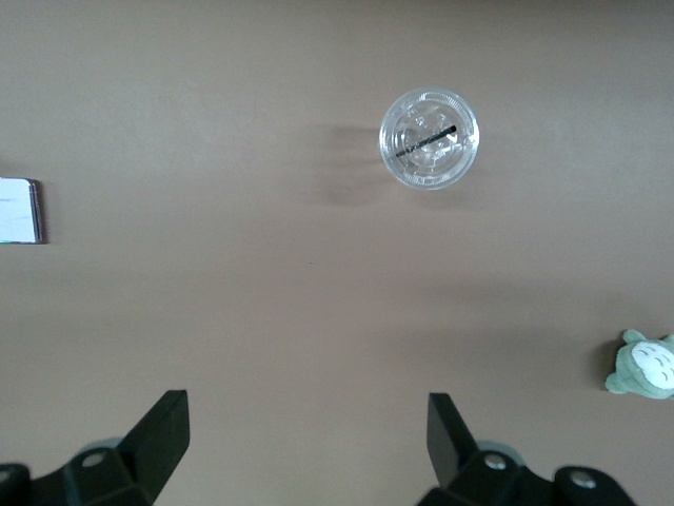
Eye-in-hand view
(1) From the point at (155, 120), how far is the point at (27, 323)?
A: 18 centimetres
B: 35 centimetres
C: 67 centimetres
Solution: B
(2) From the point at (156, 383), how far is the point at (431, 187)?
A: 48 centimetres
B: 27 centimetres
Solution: A
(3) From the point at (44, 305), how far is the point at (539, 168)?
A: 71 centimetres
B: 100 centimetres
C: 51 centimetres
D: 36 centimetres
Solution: A
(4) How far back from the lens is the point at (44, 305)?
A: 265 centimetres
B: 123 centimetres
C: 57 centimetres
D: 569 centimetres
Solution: C
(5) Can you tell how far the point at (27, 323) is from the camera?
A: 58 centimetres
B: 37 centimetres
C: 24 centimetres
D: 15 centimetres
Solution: A
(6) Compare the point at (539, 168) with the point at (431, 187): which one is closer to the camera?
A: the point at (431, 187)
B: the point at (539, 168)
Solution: A
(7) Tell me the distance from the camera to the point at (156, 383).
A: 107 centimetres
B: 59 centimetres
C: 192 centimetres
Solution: B
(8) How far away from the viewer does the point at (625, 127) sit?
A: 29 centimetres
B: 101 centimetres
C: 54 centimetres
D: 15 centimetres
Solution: C
